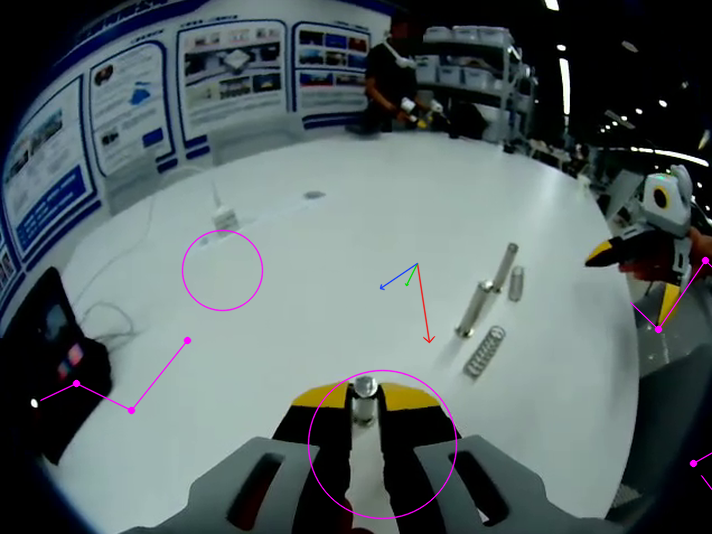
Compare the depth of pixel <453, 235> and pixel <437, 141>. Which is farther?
pixel <437, 141>
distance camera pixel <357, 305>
around 0.219 metres
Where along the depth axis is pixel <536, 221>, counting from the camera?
around 0.375 metres
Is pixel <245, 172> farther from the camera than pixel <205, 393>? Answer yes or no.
yes
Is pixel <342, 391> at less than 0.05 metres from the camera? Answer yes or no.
no
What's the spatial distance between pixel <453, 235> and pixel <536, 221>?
around 0.242 metres
